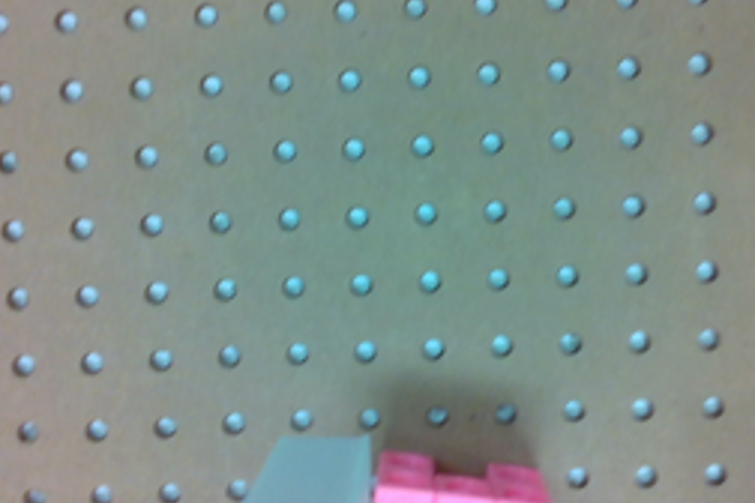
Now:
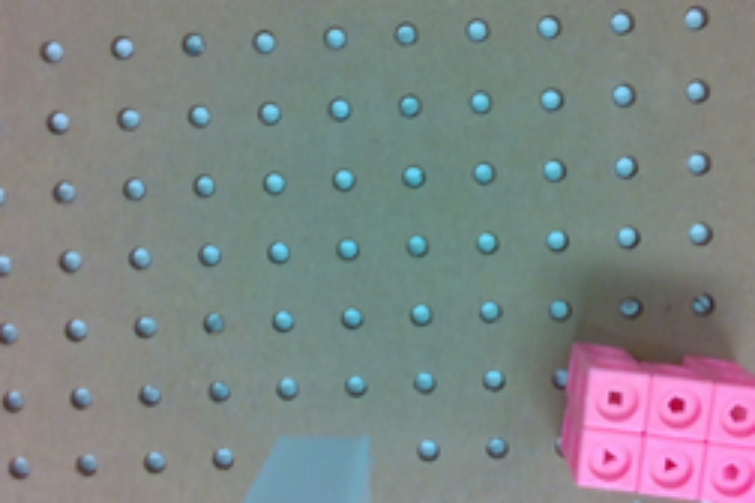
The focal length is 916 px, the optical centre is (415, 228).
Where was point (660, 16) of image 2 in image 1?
[458, 140]
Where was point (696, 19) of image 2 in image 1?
[494, 141]
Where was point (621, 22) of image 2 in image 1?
[422, 145]
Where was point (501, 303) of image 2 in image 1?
[313, 412]
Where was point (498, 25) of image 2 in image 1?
[306, 145]
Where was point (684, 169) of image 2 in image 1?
[484, 284]
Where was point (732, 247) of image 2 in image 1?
[531, 358]
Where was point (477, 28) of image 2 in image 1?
[288, 147]
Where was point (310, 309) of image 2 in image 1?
[123, 420]
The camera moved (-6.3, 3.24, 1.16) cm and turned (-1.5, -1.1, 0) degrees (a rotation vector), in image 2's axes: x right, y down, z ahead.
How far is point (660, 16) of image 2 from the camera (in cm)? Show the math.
In image 1: (458, 140)
Lens distortion: small
With the camera's turn undone = (458, 140) rotated by (1.5, 1.1, 0) degrees = (476, 116)
Disparity in x = 476 - 660 = -184 px
Pixels from centre = 476 - 415 = 61 px
Depth = (focal length · move right - pixels from centre · move ahead) / disparity = (916 · (-6.3) - 61 · 1.16) / (-184) = (-5770.8 - 70.76) / (-184) = -5841.56 / (-184) = 31.7 cm
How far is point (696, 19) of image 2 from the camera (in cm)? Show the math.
In image 1: (494, 141)
Lens distortion: small
With the camera's turn undone = (494, 141) rotated by (1.5, 1.1, 0) degrees = (512, 117)
Disparity in x = 512 - 696 = -184 px
Pixels from centre = 512 - 415 = 97 px
Depth = (focal length · move right - pixels from centre · move ahead) / disparity = (916 · (-6.3) - 97 · 1.16) / (-184) = (-5770.8 - 112.52) / (-184) = -5883.32 / (-184) = 32.0 cm
